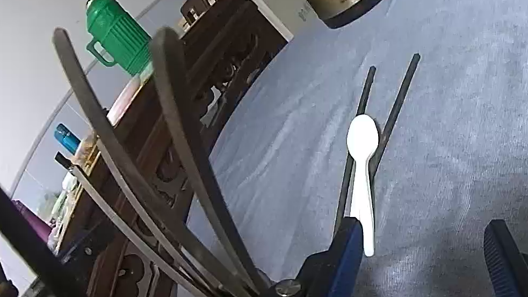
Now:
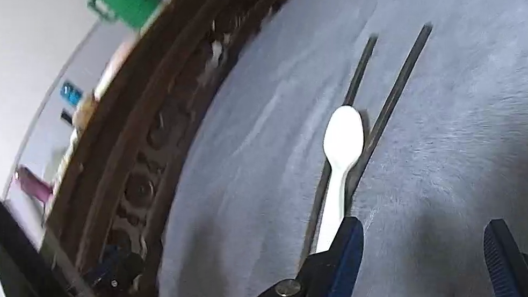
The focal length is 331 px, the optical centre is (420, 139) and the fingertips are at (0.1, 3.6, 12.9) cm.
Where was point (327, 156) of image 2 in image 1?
[350, 151]
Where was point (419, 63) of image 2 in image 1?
[413, 81]
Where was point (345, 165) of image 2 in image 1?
[366, 154]
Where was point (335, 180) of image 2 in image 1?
[359, 166]
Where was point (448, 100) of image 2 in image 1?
[440, 101]
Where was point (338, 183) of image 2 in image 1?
[362, 167]
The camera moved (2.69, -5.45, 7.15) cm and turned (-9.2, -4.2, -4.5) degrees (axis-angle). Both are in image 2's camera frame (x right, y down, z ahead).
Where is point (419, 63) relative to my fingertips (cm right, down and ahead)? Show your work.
In image 1: (413, 81)
Lens distortion: small
With the camera's turn undone = (413, 81) rotated by (9.2, 4.2, 4.5) degrees = (444, 25)
Disparity in y = 25 - 63 = -38 px
Pixels from centre = 25 - 139 = -114 px
Depth = (focal length * move down - pixels from centre * move ahead) / disparity = (331 * (-5.45) - (-114) * 7.15) / (-38) = (-1803.95 - (-815.1)) / (-38) = -988.85 / (-38) = 26.0 cm
Right of the camera = (x - centre x) * depth / focal length = (419 - 420) * 26.0 / 331 = -0.1 cm
Down from the camera = (y - centre y) * depth / focal length = (63 - 139) * 26.0 / 331 = -6.0 cm
From the fingertips = (right, down, depth) - fingertips = (-0.1, -6.0, 26.0) - (0.1, 3.6, 12.9) = (-0.2, -9.6, 13.1) cm
Between the fingers? no
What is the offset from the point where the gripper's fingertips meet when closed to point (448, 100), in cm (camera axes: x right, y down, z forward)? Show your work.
In image 1: (440, 101)
Lens distortion: small
With the camera's turn undone = (440, 101) rotated by (9.2, 4.2, 4.5) degrees = (471, 48)
Disparity in y = 48 - 100 = -52 px
Pixels from centre = 48 - 139 = -91 px
Depth = (focal length * move down - pixels from centre * move ahead) / disparity = (331 * (-5.45) - (-91) * 7.15) / (-52) = (-1803.95 - (-650.65)) / (-52) = -1153.3 / (-52) = 22.2 cm
Right of the camera = (x - centre x) * depth / focal length = (448 - 420) * 22.2 / 331 = 1.9 cm
Down from the camera = (y - centre y) * depth / focal length = (100 - 139) * 22.2 / 331 = -2.6 cm
From the fingertips = (right, down, depth) - fingertips = (1.9, -2.6, 22.2) - (0.1, 3.6, 12.9) = (1.8, -6.2, 9.3) cm
Between the fingers? no
